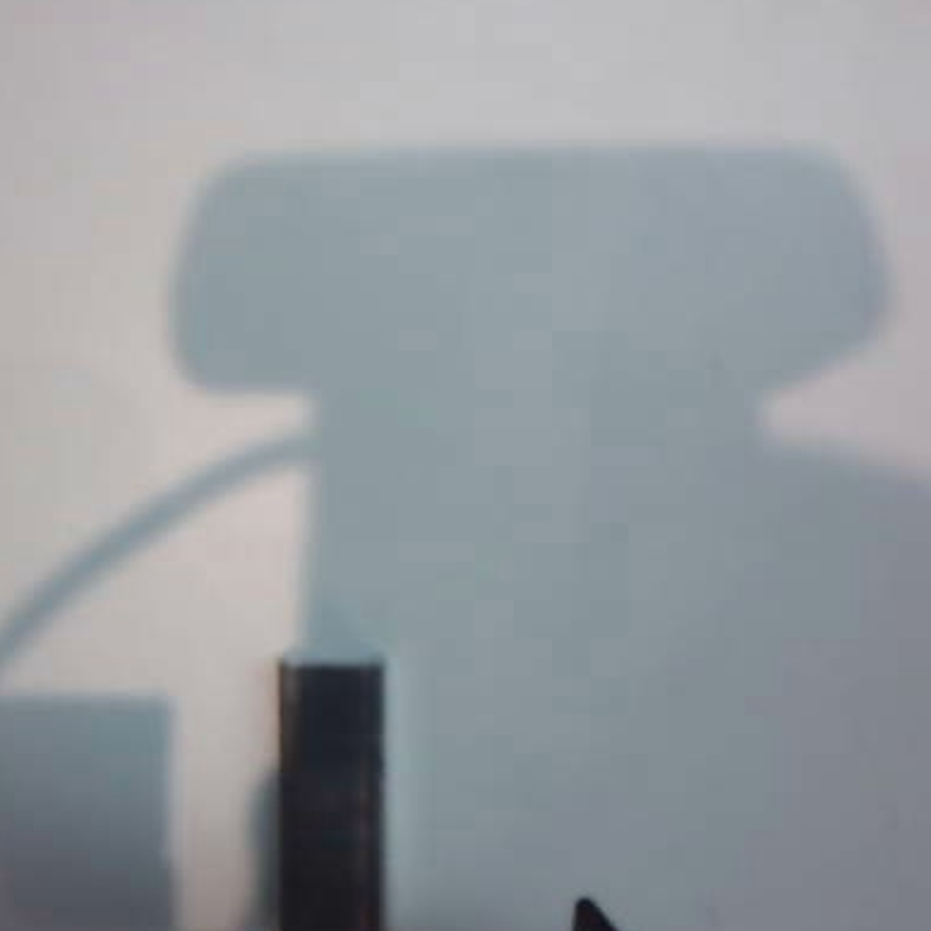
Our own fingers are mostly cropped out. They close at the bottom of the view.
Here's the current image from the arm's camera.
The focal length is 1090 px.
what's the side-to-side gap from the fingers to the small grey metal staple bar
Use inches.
0.1 inches right, approximately.
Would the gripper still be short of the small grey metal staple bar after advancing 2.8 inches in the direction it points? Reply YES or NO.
NO.
